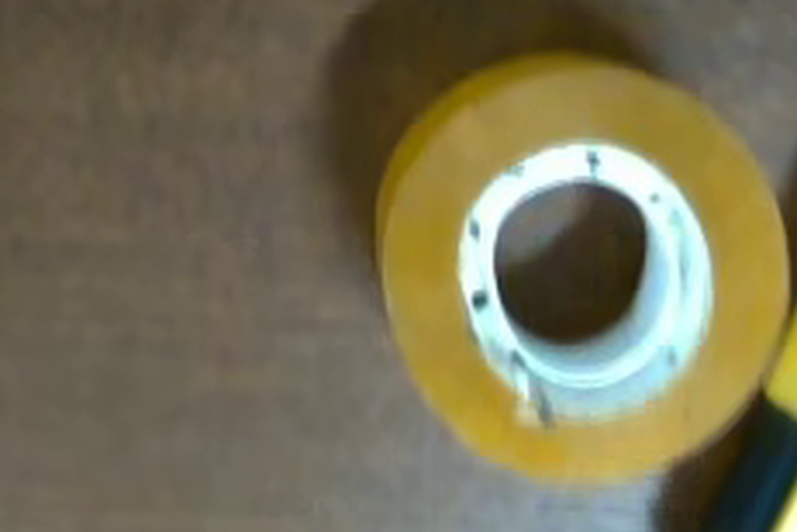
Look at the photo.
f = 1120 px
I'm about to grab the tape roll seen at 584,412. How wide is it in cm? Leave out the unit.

5

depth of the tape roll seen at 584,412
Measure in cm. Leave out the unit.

15

